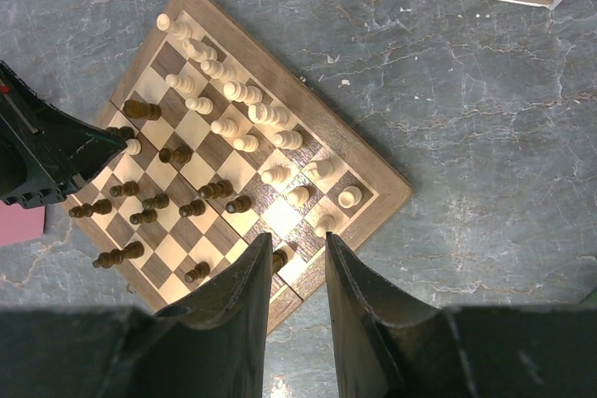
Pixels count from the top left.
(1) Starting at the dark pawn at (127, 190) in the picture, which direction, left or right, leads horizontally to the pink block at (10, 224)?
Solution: left
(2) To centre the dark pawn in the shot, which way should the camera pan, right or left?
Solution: left
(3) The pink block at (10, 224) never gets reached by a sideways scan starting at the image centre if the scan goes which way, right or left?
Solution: right
